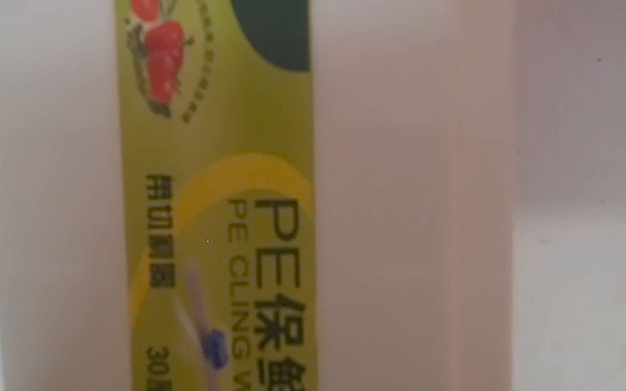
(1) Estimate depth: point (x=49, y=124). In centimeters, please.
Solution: 8.0 centimeters
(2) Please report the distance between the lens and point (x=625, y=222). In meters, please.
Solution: 0.189 meters
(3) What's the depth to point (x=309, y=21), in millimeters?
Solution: 80 millimeters
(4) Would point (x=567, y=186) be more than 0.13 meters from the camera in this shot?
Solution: yes
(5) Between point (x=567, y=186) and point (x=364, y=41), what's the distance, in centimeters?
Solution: 13.1 centimeters
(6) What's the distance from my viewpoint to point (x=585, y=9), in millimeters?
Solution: 183 millimeters
